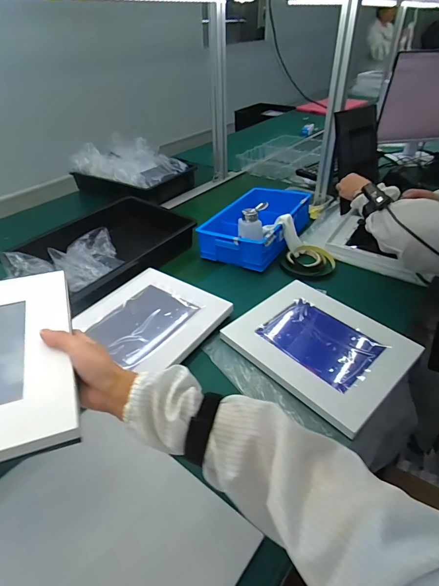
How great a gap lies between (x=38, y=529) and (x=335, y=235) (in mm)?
894

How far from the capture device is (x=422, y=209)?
727 mm

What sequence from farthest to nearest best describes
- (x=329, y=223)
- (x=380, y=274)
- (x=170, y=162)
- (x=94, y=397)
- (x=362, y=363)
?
(x=170, y=162) > (x=329, y=223) > (x=380, y=274) > (x=362, y=363) > (x=94, y=397)

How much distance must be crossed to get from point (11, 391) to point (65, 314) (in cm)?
11.1

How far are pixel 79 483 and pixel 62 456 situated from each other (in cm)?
3.9

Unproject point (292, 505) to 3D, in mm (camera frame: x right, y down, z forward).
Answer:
(60, 174, 284)

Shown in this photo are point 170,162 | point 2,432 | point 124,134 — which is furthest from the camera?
point 124,134

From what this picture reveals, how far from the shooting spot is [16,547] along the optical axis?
0.375 m

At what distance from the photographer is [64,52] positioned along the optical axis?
3.978ft

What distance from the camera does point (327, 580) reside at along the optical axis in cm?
24.6

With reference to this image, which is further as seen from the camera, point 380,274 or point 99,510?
point 380,274

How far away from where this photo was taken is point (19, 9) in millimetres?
1096

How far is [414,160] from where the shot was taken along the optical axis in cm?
137.8

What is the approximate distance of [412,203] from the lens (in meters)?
0.737

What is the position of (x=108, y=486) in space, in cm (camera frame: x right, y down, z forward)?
(-13.9, 24.2, 43.3)

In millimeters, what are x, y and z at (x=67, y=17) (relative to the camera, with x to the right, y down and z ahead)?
(-500, -907, 1140)

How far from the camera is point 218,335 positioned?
0.700 m

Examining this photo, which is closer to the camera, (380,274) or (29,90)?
(380,274)

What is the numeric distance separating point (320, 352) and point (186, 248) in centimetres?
49.2

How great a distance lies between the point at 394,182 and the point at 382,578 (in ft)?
4.212

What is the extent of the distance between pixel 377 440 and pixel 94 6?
149.6 cm

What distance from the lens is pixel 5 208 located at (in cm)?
148.3

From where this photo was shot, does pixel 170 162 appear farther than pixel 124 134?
No
